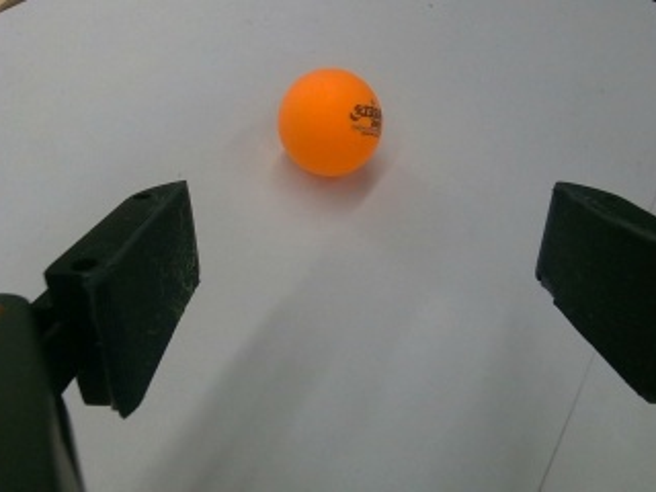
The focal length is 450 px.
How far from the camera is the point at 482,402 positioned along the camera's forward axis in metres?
0.143

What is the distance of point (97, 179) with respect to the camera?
0.173m

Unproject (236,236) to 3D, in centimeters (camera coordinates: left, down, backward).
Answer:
(3.4, -0.3, -16.5)

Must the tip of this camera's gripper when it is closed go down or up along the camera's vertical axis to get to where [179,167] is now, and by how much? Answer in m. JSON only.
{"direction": "up", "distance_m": 0.027}

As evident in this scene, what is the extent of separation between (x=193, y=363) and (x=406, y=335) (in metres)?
0.071

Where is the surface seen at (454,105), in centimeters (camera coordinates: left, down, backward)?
(-6.1, -6.8, -21.3)

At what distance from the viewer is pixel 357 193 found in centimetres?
18.0

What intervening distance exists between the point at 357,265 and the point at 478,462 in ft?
0.246

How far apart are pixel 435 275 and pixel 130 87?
0.155 meters

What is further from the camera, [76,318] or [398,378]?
[398,378]

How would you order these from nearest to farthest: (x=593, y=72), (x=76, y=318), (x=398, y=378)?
(x=76, y=318), (x=398, y=378), (x=593, y=72)

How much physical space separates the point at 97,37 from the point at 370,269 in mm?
172

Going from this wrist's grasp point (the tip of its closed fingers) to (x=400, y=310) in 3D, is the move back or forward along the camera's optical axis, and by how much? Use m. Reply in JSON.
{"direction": "forward", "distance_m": 0.049}

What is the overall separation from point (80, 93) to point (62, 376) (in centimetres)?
16.5

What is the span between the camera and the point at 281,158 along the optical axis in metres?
0.186

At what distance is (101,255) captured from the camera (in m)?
0.073

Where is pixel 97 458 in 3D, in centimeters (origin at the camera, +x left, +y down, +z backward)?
(6.5, 6.0, -12.6)

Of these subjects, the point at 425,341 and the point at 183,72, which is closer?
the point at 425,341

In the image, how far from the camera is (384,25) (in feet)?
0.786

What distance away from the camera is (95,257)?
0.237ft

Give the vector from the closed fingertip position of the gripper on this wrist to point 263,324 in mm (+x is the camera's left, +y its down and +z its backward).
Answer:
(29, 31, -42)

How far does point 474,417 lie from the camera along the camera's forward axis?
0.141 m

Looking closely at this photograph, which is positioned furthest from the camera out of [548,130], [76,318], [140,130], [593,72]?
[593,72]

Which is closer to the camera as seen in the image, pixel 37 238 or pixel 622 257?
pixel 622 257

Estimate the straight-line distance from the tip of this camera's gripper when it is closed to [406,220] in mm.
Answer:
73

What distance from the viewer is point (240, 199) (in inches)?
6.83

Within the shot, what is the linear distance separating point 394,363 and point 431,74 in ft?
0.491
